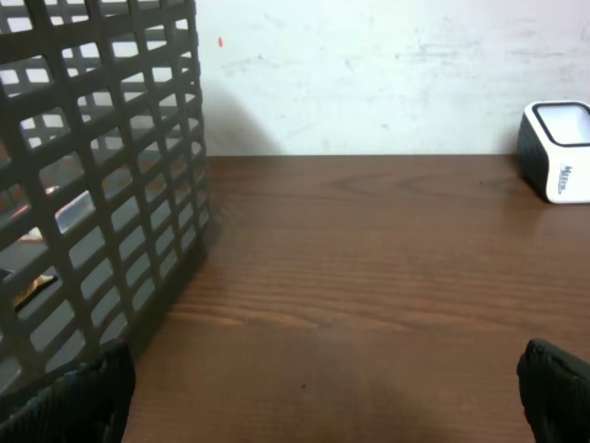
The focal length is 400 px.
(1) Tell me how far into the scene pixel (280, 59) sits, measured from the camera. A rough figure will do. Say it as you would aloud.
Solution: Fifty-six centimetres.
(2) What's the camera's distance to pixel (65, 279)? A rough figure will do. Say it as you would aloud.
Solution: Twenty-one centimetres.
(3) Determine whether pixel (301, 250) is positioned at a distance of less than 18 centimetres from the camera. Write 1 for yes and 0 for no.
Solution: 0
